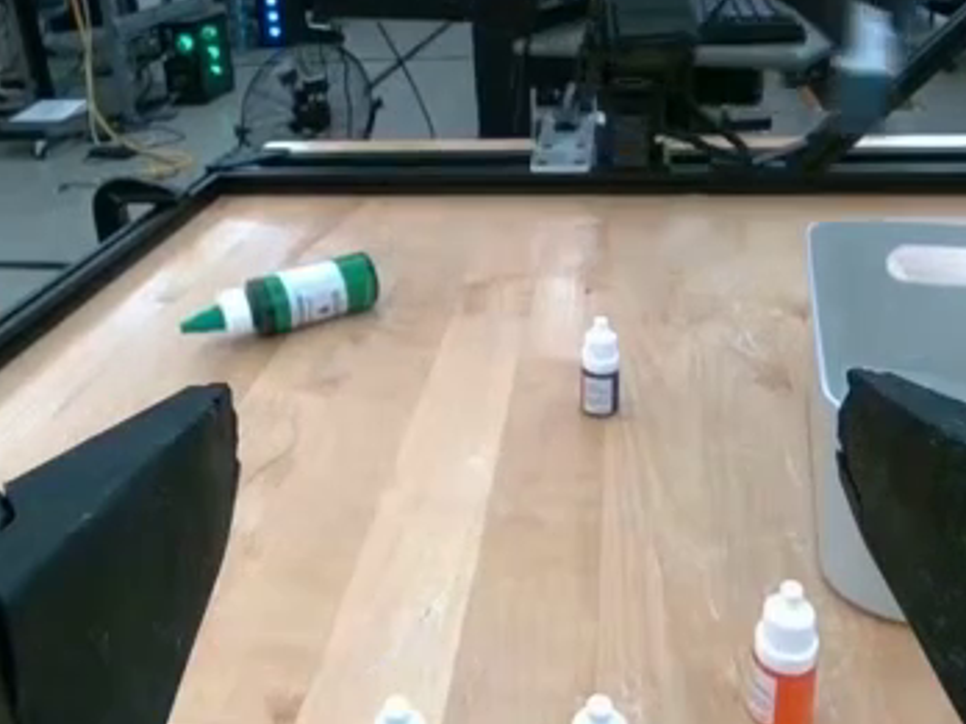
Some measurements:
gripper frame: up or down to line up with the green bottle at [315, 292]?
down
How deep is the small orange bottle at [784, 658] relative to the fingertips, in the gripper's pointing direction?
10.6 cm
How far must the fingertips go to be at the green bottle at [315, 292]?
44.4 cm
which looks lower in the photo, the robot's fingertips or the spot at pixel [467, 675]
the spot at pixel [467, 675]
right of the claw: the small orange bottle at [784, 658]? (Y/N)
Y
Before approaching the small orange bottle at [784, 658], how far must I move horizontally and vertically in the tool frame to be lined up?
right 8.7 cm and down 14.7 cm
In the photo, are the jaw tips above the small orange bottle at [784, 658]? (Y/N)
Y
